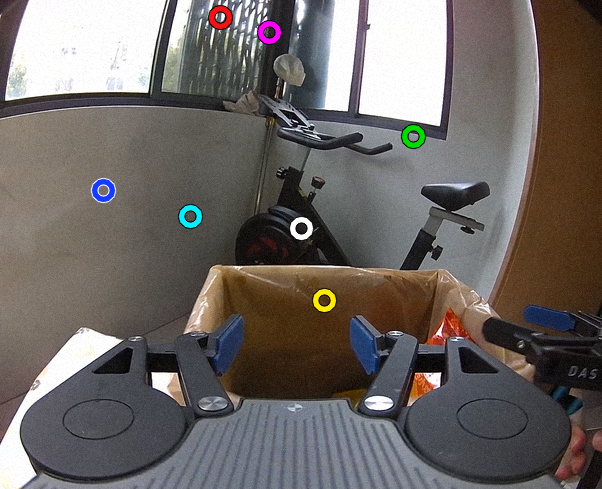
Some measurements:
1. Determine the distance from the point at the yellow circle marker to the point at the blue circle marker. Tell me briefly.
Approximately 88.8 centimetres.
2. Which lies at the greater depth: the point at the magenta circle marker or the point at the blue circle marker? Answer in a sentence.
The point at the magenta circle marker lies farther out.
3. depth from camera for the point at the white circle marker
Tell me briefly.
Depth: 113.3 centimetres.
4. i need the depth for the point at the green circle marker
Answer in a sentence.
I'd say 103.7 centimetres.
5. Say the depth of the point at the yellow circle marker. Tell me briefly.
Estimated at 32.2 centimetres.
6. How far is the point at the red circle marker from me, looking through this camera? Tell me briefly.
109.1 centimetres or so.
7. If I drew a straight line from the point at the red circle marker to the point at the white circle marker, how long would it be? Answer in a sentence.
I'd say 127.4 centimetres.
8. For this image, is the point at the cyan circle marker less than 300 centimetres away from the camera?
yes
